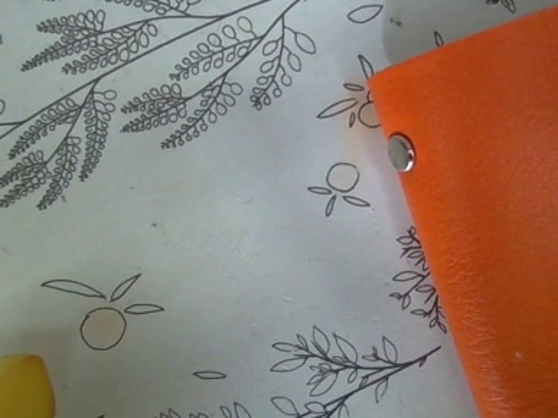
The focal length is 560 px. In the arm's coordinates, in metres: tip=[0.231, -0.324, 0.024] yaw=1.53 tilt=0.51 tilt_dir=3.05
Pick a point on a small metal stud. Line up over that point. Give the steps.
Small metal stud: at (403, 153)
Going straight down, the gripper lands at: (328, 361)
Offset right in the picture: about 0.013 m
Offset up in the picture: about 0.037 m
Picture right, in the arm's axes = (cos(yaw), sin(yaw)) = (cos(1.53), sin(1.53)) = (0.041, 0.999)
Picture up, in the arm's axes = (-sin(yaw), cos(yaw)) = (-0.999, 0.041)
Move = offset right * picture right + offset up * picture up = 0.013 * (0.041, 0.999) + 0.037 * (-0.999, 0.041) = (-0.036, 0.015) m
Target = tip + move = (0.231, -0.324) + (-0.036, 0.015) = (0.195, -0.309) m
Length of the move = sqrt((-0.036)^2 + 0.015^2) = 0.039 m
Lined up before moving (within 0.02 m)? 0.039 >= 0.02, so no
